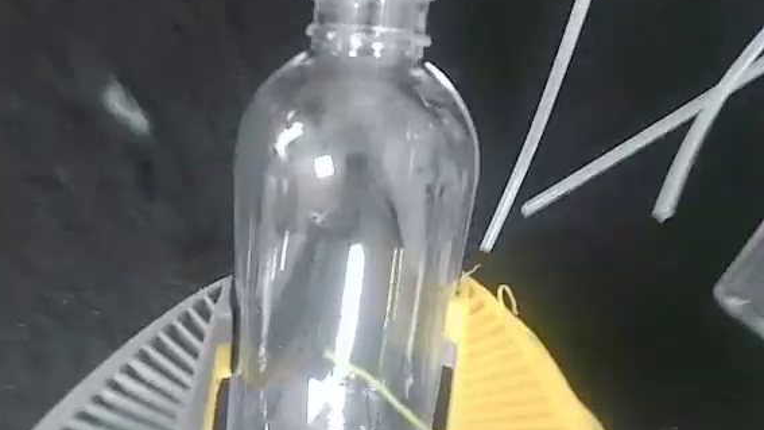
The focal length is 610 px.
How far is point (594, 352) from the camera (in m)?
0.190
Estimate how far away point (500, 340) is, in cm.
11.3
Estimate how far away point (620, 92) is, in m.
0.160
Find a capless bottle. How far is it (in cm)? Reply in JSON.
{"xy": [355, 151], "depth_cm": 11.0}
